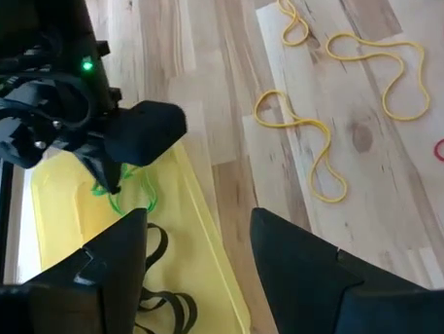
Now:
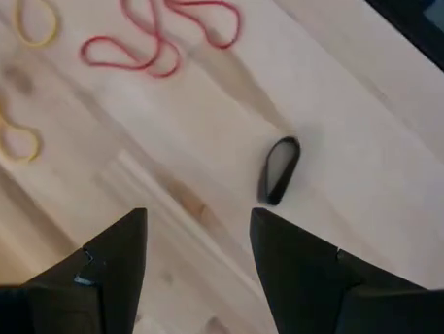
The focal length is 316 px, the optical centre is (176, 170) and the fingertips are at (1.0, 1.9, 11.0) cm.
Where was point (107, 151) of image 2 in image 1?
[409, 238]
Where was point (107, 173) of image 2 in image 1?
[398, 258]
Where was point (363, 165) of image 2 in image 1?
out of view
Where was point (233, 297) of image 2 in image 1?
out of view
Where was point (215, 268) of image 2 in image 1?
out of view
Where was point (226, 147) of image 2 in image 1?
out of view
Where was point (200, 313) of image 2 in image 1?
out of view
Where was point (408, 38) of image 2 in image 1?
out of view
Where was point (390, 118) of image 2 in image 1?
out of view
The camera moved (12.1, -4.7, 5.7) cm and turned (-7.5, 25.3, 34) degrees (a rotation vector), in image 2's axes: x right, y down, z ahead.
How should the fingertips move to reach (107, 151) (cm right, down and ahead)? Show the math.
Match in image 1: (409, 238)
Lens distortion: small
Corrected for the turn = (409, 238) rotated by (7.5, -25.3, -34) degrees = (232, 109)
Parallax in x = 232 - 107 = 125 px
Pixels from centre = 232 - 176 = 56 px
Depth = (focal length * move right - pixels from centre * move ahead) / parallax = (316 * 12.1 - 56 * 5.7) / 125 = (3823.6 - 319.2) / 125 = 3504.4 / 125 = 28.0 cm
Right of the camera = (x - centre x) * depth / focal length = (107 - 176) * 28.0 / 316 = -6.1 cm
Down from the camera = (y - centre y) * depth / focal length = (151 - 170) * 28.0 / 316 = -1.7 cm
From the fingertips = (right, down, depth) - fingertips = (-6.1, -1.7, 28.0) - (1.0, 1.9, 11.0) = (-7.1, -3.6, 17.0) cm
Between the fingers? no
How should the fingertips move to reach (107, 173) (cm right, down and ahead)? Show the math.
Match in image 1: (398, 258)
Lens distortion: small
Corrected for the turn = (398, 258) rotated by (7.5, -25.3, -34) degrees = (234, 128)
Parallax in x = 234 - 107 = 127 px
Pixels from centre = 234 - 176 = 58 px
Depth = (focal length * move right - pixels from centre * move ahead) / parallax = (316 * 12.1 - 58 * 5.7) / 127 = (3823.6 - 330.6) / 127 = 3493 / 127 = 27.5 cm
Right of the camera = (x - centre x) * depth / focal length = (107 - 176) * 27.5 / 316 = -6.0 cm
Down from the camera = (y - centre y) * depth / focal length = (173 - 170) * 27.5 / 316 = 0.3 cm
From the fingertips = (right, down, depth) - fingertips = (-6.0, 0.3, 27.5) - (1.0, 1.9, 11.0) = (-7.0, -1.6, 16.5) cm
Between the fingers? no
